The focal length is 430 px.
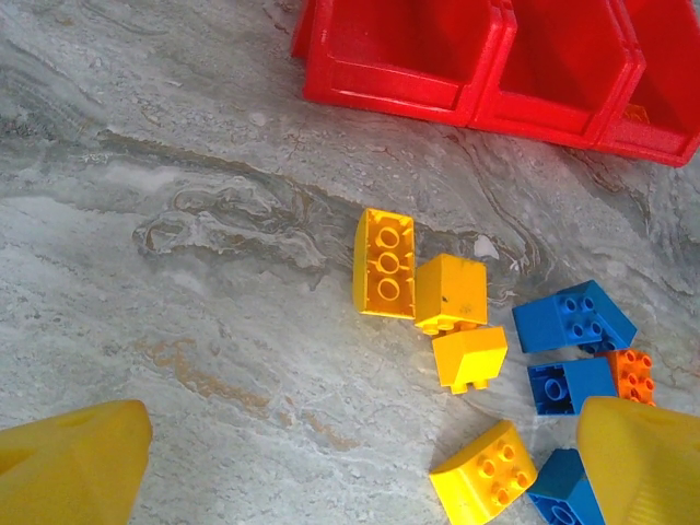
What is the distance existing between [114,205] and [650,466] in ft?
0.799

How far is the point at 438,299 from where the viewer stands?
0.247 m

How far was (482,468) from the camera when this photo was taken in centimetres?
22.9

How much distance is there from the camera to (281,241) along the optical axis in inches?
9.99

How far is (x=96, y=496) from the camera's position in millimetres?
77

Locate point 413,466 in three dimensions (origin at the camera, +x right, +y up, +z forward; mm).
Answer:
(33, -114, 240)

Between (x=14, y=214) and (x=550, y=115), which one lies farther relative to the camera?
(x=550, y=115)

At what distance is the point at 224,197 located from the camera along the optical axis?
25.0 centimetres

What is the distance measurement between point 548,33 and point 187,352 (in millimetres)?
397

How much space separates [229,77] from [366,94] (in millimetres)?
90

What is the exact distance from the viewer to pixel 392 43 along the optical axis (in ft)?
1.097

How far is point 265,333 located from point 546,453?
0.643 ft

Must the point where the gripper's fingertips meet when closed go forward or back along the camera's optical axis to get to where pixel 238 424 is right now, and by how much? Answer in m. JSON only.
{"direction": "forward", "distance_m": 0.121}

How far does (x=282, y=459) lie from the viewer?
0.709 ft

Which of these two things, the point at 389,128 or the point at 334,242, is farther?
the point at 389,128

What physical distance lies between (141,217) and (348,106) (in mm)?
145

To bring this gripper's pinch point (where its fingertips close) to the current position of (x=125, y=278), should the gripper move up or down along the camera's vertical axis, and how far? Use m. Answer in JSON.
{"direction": "up", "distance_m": 0.027}

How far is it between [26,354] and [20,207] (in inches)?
2.88

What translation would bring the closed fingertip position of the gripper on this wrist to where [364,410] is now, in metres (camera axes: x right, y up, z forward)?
(0.004, -0.047, 0.147)

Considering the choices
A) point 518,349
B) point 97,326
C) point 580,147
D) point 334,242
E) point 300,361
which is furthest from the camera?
point 580,147

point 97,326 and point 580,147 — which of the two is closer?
point 97,326

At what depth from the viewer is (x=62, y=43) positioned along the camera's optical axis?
0.797 feet

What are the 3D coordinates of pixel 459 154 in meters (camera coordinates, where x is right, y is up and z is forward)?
(0.081, 0.084, 0.330)

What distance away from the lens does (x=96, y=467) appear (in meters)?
0.077

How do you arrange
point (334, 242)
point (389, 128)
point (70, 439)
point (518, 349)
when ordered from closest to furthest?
point (70, 439)
point (334, 242)
point (518, 349)
point (389, 128)

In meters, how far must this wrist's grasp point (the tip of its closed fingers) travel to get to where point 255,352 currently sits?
0.146

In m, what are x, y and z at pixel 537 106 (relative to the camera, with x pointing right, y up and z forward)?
(0.135, 0.116, 0.315)
